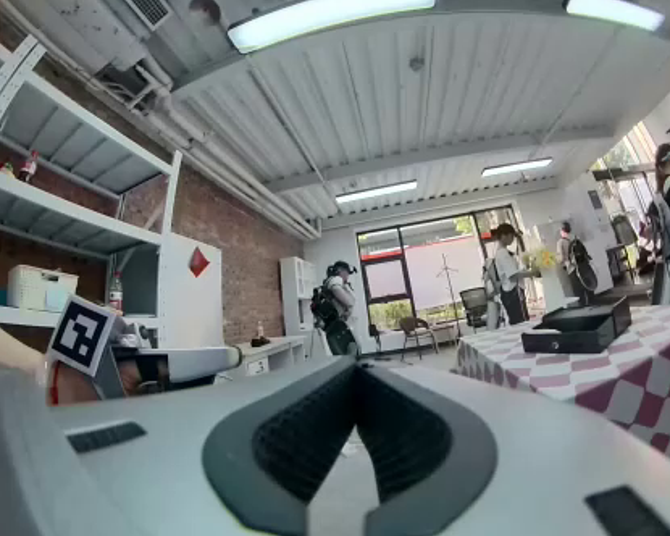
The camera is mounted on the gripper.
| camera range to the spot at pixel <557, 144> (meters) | 2.47 |
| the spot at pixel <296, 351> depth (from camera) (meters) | 3.08 |
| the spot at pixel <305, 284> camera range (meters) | 4.25 |
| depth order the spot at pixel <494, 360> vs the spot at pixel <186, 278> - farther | spot at pixel <186, 278> |
